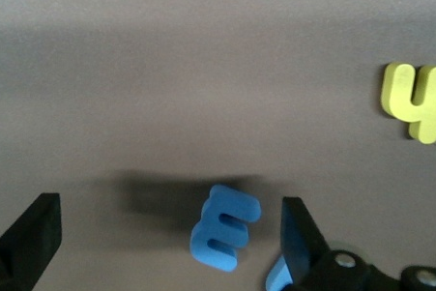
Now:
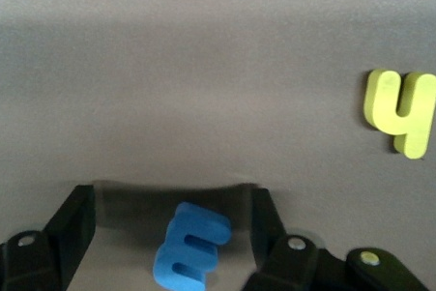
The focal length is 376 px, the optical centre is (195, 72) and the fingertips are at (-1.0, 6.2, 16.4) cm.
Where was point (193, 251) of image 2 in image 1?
[226, 228]
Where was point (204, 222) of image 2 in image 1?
[236, 202]
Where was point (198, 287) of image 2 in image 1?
[230, 261]
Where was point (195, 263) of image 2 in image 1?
[228, 239]
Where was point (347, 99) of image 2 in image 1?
[365, 89]
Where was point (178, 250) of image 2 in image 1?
[212, 227]
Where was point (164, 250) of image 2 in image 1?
[200, 227]
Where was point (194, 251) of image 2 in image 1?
[227, 228]
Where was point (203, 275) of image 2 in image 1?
[235, 250]
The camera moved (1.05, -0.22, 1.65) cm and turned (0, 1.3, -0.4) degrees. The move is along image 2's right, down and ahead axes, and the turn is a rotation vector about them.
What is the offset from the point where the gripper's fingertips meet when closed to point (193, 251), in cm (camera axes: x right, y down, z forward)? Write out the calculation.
Match in image 1: (226, 228)
Lens distortion: small
With the camera's turn undone = (226, 228) rotated by (0, -1.3, 0.4) degrees = (216, 228)
Shift in x = 216 − 193 = 23 px
Pixels from centre = 216 − 195 = 21 px
Depth = (focal length × move right − pixels from centre × move ahead) ÷ shift = (376 × 1.05 − 21 × 1.65) ÷ 23 = (394.8 − 34.65) ÷ 23 = 360.15 ÷ 23 = 15.7 cm
Right of the camera = (x − centre x) × depth ÷ focal length = (193 − 195) × 15.7 ÷ 376 = -0.1 cm
Down from the camera = (y − centre y) × depth ÷ focal length = (251 − 72) × 15.7 ÷ 376 = 7.5 cm
Offset = (right, down, depth) − fingertips = (-0.1, 7.5, 15.7) − (-1.0, 6.2, 16.4) = (0.9, 1.3, -0.7) cm
Would the fingertips close on that exact spot? maybe
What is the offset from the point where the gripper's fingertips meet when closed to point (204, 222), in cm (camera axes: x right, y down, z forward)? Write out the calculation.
Match in image 1: (236, 202)
Lens distortion: small
With the camera's turn undone = (236, 202) rotated by (0, -1.3, 0.4) degrees = (226, 202)
Shift in x = 226 − 204 = 22 px
Pixels from centre = 226 − 195 = 31 px
Depth = (focal length × move right − pixels from centre × move ahead) ÷ shift = (376 × 1.05 − 31 × 1.65) ÷ 22 = (394.8 − 51.15) ÷ 22 = 343.65 ÷ 22 = 15.6 cm
Right of the camera = (x − centre x) × depth ÷ focal length = (204 − 195) × 15.6 ÷ 376 = 0.4 cm
Down from the camera = (y − centre y) × depth ÷ focal length = (222 − 72) × 15.6 ÷ 376 = 6.2 cm
Offset = (right, down, depth) − fingertips = (0.4, 6.2, 15.6) − (-1.0, 6.2, 16.4) = (1.4, 0.0, -0.8) cm
Would the fingertips close on that exact spot? yes
